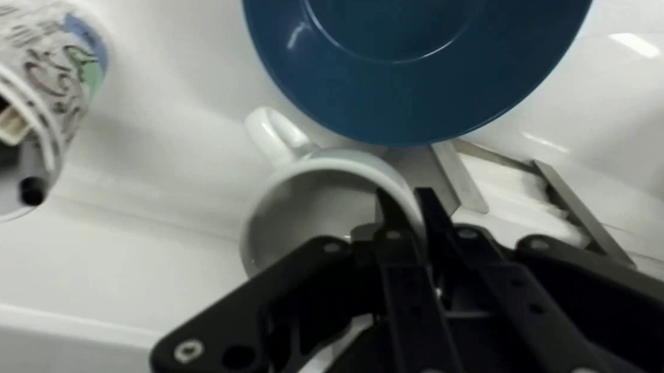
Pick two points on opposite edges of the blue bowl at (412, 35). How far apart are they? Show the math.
Actual size ≈ 16.7 cm
Edge pixels: (255, 45), (569, 45)
Apparent size = 569 − 255 = 314 px
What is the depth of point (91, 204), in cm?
35.8
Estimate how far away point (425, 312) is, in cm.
8.7
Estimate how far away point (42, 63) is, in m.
0.201
